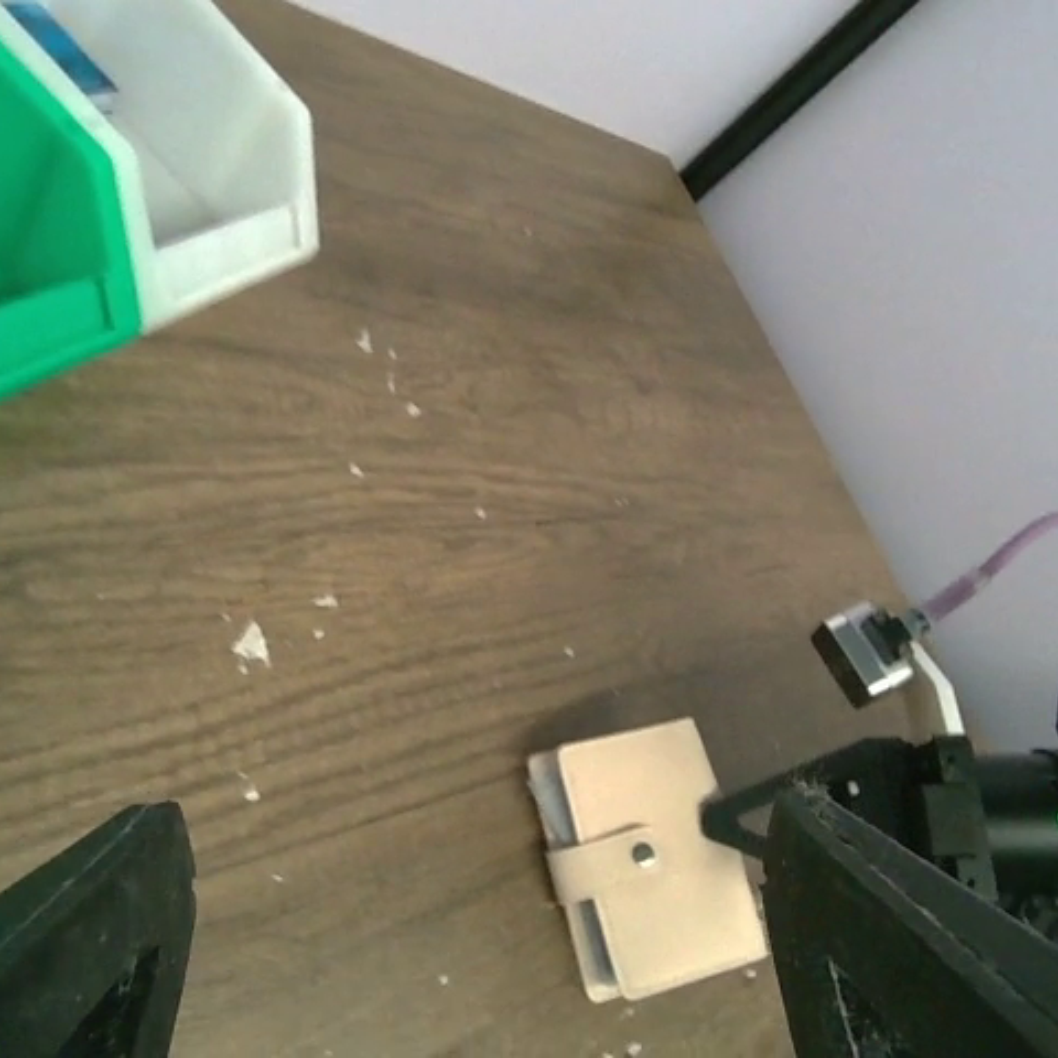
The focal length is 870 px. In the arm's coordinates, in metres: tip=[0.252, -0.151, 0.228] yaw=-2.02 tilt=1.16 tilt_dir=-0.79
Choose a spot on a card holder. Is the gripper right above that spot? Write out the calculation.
Card holder: pixel (657, 898)
Where the gripper would land: (8, 1026)
Error right in the picture ≈ 0.236 m
Error up in the picture ≈ 0.058 m
Picture right, in the arm's axes = (cos(yaw), sin(yaw)) = (cos(-2.02), sin(-2.02)) = (-0.434, -0.901)
Picture up, in the arm's axes = (-sin(yaw), cos(yaw)) = (0.901, -0.434)
Move = error right × picture right + error up × picture up = 0.236 × (-0.434, -0.901) + 0.058 × (0.901, -0.434) = (-0.050, -0.238) m
Goal = tip + move = (0.252, -0.151) + (-0.050, -0.238) = (0.202, -0.389) m
Distance to move = √((-0.050)² + (-0.238)²) = 0.243 m
Lined up (within 0.02 m)? 0.243 ≥ 0.02, so no
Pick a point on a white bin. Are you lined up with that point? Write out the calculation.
White bin: pixel (208, 137)
Where the gripper would land: (8, 1026)
Error right in the picture ≈ -0.024 m, ignoring height (the point only appears right of the landing spot because of the viewpoint)
Error up in the picture ≈ 0.369 m
Picture right, in the arm's axes = (cos(yaw), sin(yaw)) = (cos(-2.02), sin(-2.02)) = (-0.434, -0.901)
Picture up, in the arm's axes = (-sin(yaw), cos(yaw)) = (0.901, -0.434)
Move = error right × picture right + error up × picture up = -0.024 × (-0.434, -0.901) + 0.369 × (0.901, -0.434) = (0.343, -0.139) m
Goal = tip + move = (0.252, -0.151) + (0.343, -0.139) = (0.595, -0.290) m
Distance to move = √(0.343² + (-0.139)²) = 0.370 m
Lined up (within 0.02 m)? 0.370 ≥ 0.02, so no
